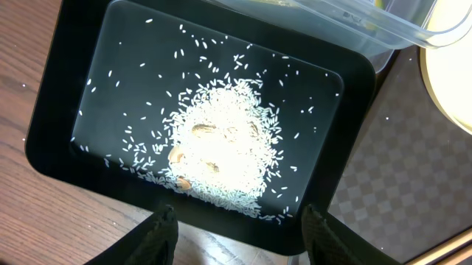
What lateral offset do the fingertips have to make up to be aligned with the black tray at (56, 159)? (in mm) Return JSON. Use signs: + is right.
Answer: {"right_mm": -174}
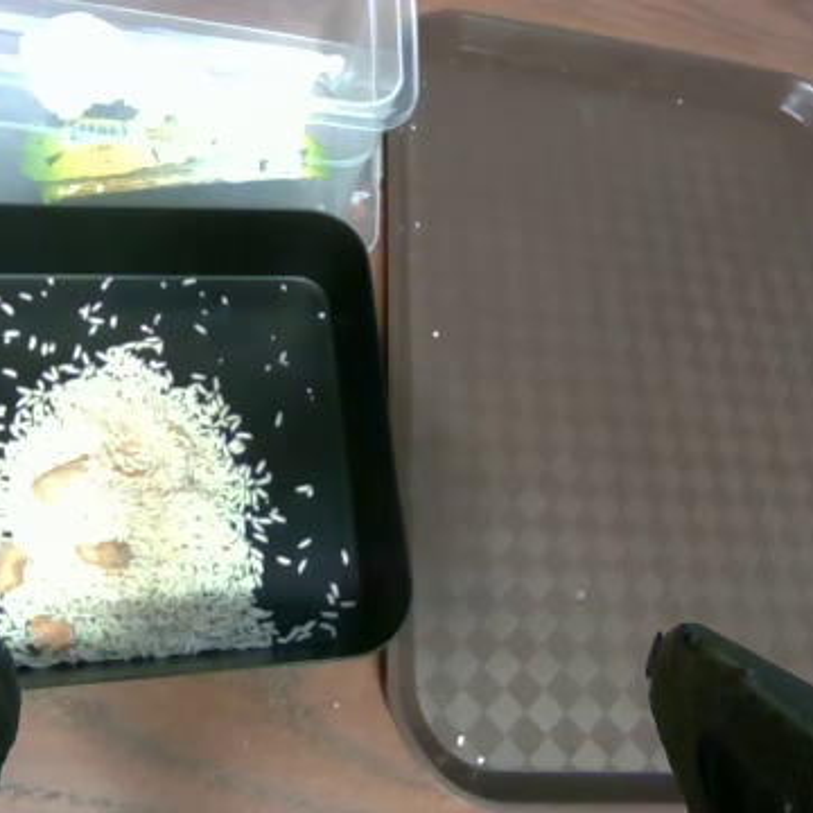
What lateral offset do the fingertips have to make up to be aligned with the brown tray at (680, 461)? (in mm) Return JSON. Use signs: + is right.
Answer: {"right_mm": 170}
